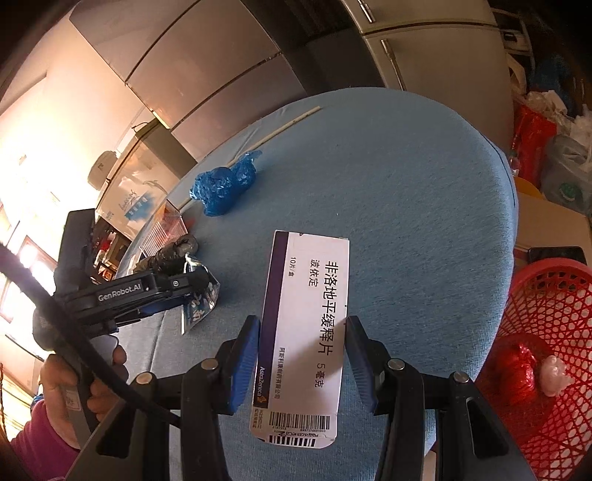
Can you see whether the surface at (262, 287) or the surface at (267, 233) is farther from the camera?
Answer: surface at (267, 233)
camera to the surface at (262, 246) distance pls
Answer in centimeters. Number only.
Answer: 23.0
Estimate the distance from the camera to the surface at (131, 215). Answer in centimeters. Number only.
Answer: 126.7
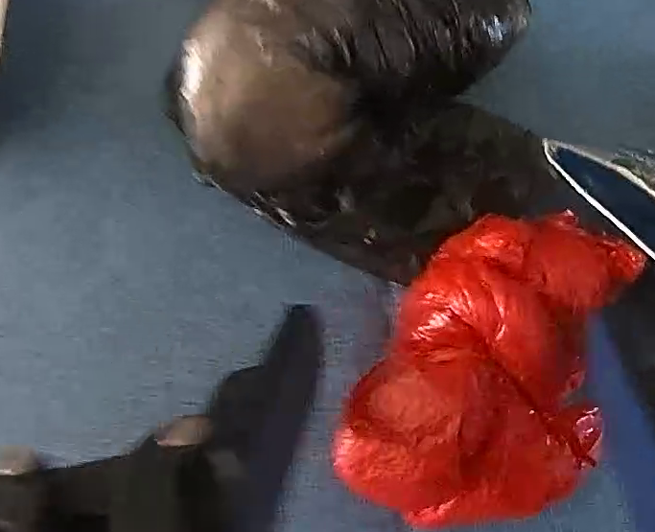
Can you see whether the surface at (303, 384) or the surface at (24, 380) is farther from the camera?
Answer: surface at (24, 380)
camera to the surface at (119, 57) distance pls
Answer in centimeters. Number only.
Answer: 16.7
Estimate the distance from the camera to the surface at (619, 17). Answer in centimeters. Number only.
Answer: 18.5
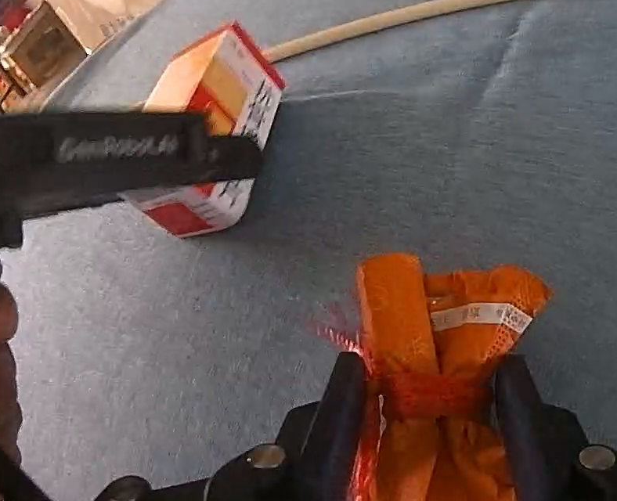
Can you see whether the surface at (235, 29) or the surface at (528, 150) is farther from the camera?
Answer: surface at (235, 29)
camera to the surface at (257, 297) distance pls
Answer in centimeters. Number only.
Answer: 16.6
Estimate the distance from the camera to the surface at (142, 387). Answer in centimeters. Number only.
Answer: 17.0
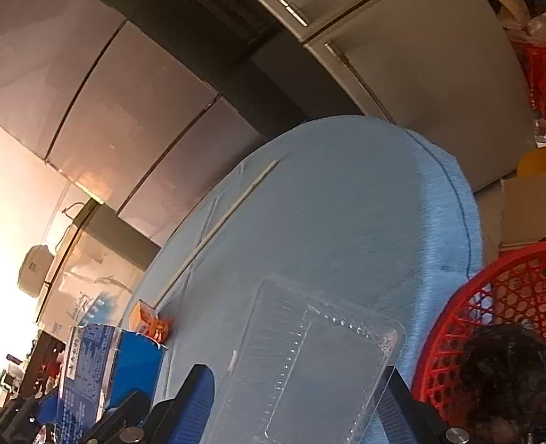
Can you see whether the surface at (319, 258) or the surface at (408, 47) is farther from the camera?
Answer: surface at (408, 47)
camera to the surface at (139, 302) distance pls
Answer in centimeters. Number only.
Answer: 56.0
Estimate the distance from the camera to the surface at (332, 164). Answer in centimeters. Number only.
Answer: 45.8
